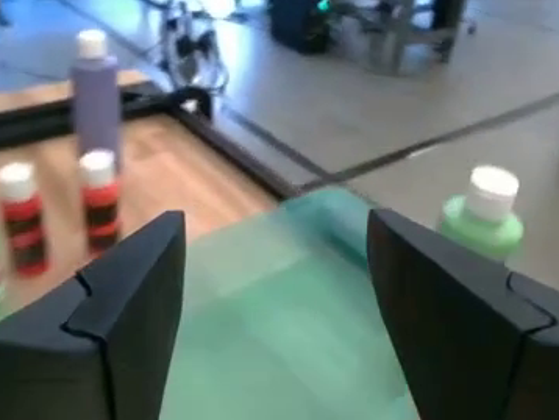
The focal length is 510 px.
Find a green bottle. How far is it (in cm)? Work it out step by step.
Location: (480, 222)
Opposite edges: (459, 195), (522, 226)
Size in pixels = √((522 − 459)² + (226 − 195)²) = 70 px
True size ≈ 4.1 cm
Distance from the camera = focal length × true size ÷ size in pixels = 510 × 4.1 ÷ 70 = 29.9 cm
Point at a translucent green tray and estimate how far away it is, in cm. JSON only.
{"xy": [284, 364], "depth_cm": 37.7}
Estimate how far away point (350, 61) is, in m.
3.541
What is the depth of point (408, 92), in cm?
310.7
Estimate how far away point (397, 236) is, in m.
0.092
